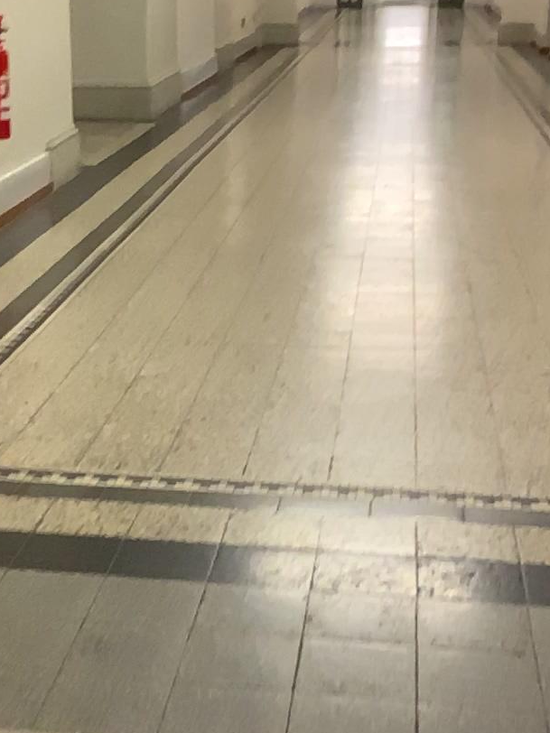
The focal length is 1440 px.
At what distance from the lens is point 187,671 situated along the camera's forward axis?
95.4 inches

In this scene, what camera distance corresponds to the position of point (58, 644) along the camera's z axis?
8.21 ft

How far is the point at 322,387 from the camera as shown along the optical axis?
13.2 ft

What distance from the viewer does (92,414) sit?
12.3ft

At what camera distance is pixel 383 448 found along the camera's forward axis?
3565mm

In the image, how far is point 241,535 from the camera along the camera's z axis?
9.89 feet

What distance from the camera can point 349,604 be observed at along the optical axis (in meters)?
2.71
